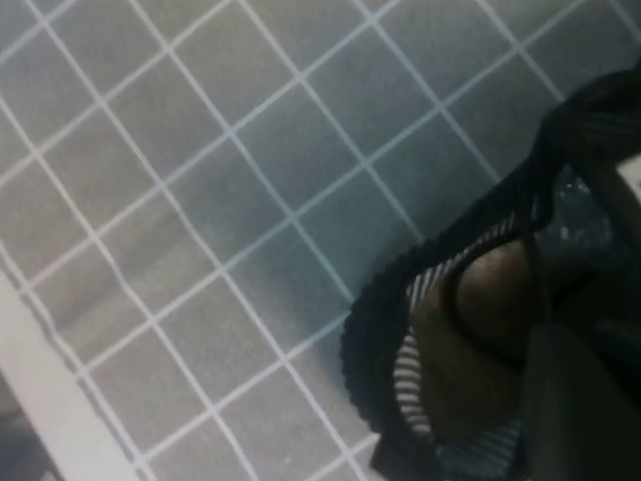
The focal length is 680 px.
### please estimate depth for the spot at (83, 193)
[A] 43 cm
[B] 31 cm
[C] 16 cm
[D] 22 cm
[B] 31 cm

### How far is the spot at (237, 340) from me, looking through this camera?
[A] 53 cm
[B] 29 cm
[B] 29 cm

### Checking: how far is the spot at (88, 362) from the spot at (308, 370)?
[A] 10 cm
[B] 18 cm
[A] 10 cm

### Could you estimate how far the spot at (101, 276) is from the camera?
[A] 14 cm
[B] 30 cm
[B] 30 cm

